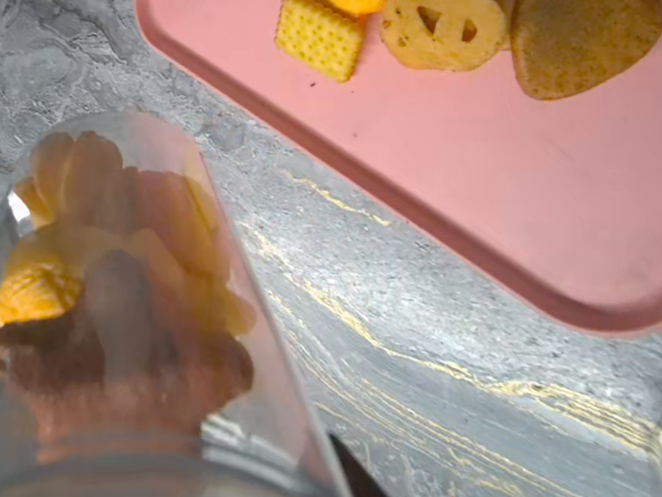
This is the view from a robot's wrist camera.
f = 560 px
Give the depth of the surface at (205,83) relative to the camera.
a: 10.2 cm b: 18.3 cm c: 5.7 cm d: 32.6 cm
d
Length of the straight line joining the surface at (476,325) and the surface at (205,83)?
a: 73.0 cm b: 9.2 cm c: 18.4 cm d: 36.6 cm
c
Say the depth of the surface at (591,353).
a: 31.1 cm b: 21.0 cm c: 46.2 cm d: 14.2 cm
a
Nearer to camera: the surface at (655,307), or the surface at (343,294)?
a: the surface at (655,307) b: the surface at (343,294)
a
